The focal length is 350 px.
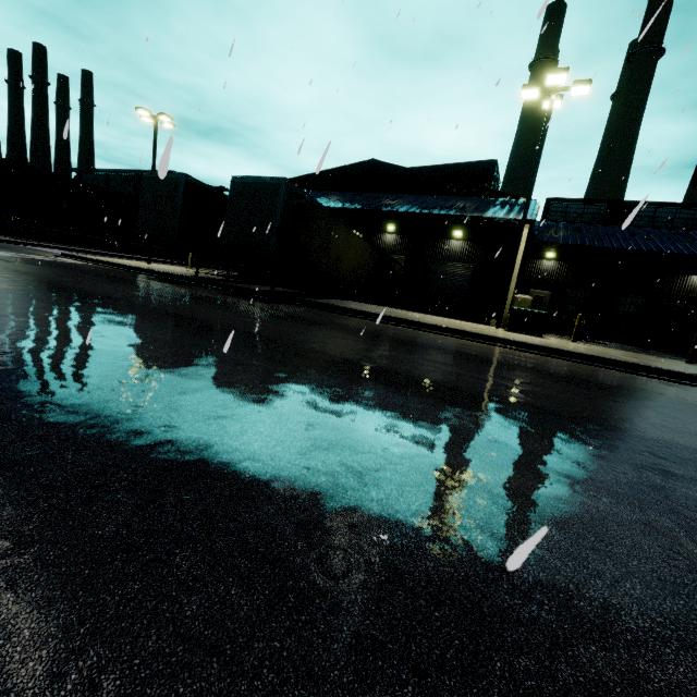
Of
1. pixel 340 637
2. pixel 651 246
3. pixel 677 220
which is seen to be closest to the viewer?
pixel 340 637

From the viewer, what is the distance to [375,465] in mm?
2604

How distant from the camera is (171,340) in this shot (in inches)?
212

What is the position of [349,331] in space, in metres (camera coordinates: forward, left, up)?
(9.33, -0.01, 0.45)

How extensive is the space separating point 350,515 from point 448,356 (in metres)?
6.33

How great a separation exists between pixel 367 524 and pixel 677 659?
54.6 inches

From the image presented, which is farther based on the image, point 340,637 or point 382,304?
point 382,304

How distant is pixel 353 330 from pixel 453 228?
18.7 meters

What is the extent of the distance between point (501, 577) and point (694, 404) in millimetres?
7936

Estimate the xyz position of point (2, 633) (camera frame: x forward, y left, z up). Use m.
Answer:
(1.15, 1.14, -0.94)

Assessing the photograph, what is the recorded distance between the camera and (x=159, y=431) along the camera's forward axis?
2.60 meters

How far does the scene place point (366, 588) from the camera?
1.54 meters

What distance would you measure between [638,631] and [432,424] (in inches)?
85.3

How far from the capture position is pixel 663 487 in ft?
9.86

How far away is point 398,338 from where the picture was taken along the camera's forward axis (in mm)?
9570

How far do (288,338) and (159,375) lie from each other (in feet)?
11.2

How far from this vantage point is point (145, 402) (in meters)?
3.06

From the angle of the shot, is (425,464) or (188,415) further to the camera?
(188,415)

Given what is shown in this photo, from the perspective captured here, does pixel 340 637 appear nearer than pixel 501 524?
Yes

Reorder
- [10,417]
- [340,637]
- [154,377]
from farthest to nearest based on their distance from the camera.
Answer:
[154,377]
[10,417]
[340,637]

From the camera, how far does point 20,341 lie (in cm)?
418

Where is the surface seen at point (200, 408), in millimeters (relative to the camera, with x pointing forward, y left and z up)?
(3104, 1314, -538)

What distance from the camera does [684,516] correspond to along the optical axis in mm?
2574
